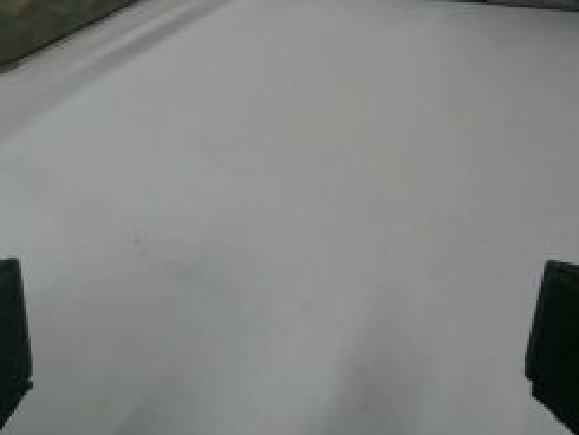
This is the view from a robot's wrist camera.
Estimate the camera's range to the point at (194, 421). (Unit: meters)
~0.12 meters
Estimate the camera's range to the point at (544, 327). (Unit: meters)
~0.08 meters
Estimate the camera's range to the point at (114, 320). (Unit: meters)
~0.14 meters
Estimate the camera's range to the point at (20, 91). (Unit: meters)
~0.19 meters
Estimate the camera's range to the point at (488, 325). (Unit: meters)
~0.17 meters
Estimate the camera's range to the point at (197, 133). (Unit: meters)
~0.20 meters
